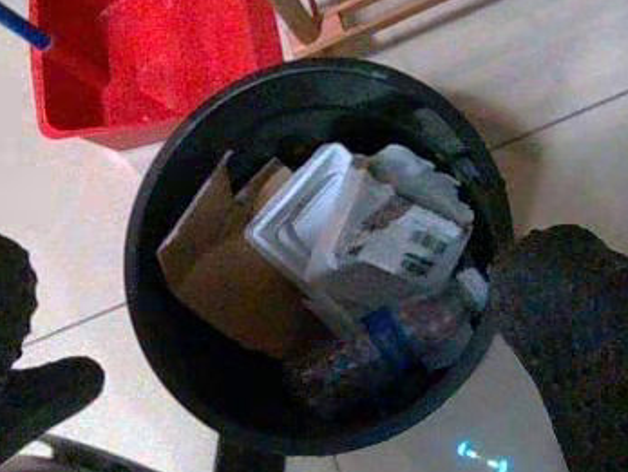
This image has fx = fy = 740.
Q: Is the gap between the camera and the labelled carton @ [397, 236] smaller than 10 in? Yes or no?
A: No.
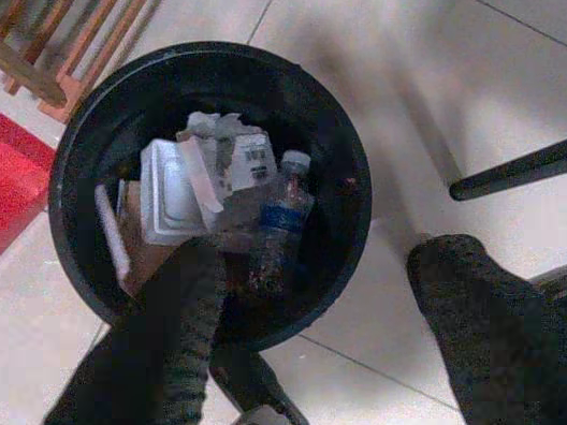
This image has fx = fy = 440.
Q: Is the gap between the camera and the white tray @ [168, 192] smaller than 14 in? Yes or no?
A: No.
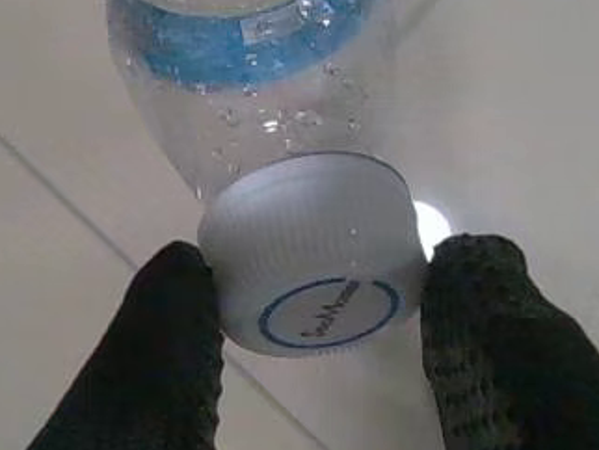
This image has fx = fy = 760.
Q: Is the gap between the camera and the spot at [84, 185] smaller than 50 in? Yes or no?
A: Yes.
